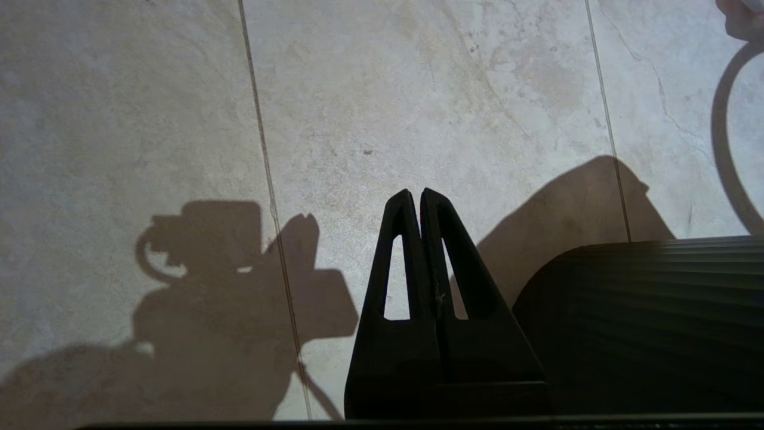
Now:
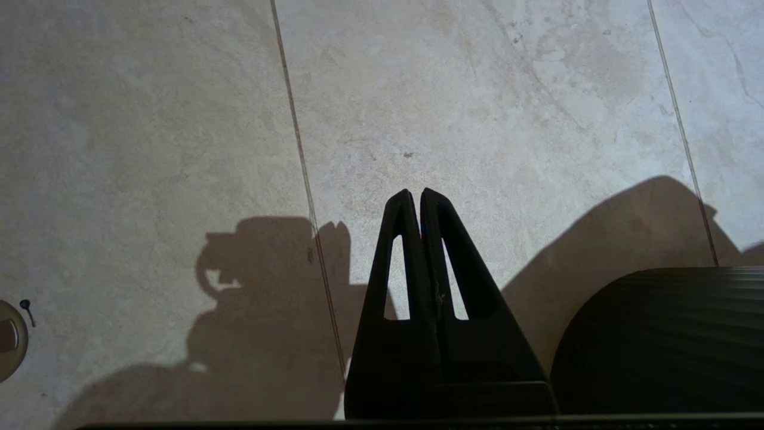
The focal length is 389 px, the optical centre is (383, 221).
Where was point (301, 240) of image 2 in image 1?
[261, 230]
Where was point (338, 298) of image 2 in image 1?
[295, 286]
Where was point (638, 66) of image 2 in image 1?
[578, 82]
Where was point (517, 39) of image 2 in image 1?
[473, 49]
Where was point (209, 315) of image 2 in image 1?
[167, 301]
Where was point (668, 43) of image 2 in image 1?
[604, 63]
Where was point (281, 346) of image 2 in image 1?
[239, 331]
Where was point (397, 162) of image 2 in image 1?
[357, 158]
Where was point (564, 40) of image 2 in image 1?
[516, 53]
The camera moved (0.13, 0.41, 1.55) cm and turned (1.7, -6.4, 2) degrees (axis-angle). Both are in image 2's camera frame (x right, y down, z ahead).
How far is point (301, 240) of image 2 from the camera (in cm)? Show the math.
Match in image 1: (261, 230)
Lens distortion: small
Without the rotation = (261, 230) rotated by (-1.7, 6.4, -2) degrees = (308, 245)
Disparity in x = 308 - 301 = 7 px, too small to triangulate
Estimated depth: about 26.6 cm
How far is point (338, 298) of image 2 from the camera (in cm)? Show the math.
Match in image 1: (295, 286)
Lens distortion: small
Without the rotation = (295, 286) rotated by (-1.7, 6.4, -2) degrees = (342, 299)
Disparity in x = 342 - 338 = 4 px, too small to triangulate
Estimated depth: about 26.6 cm
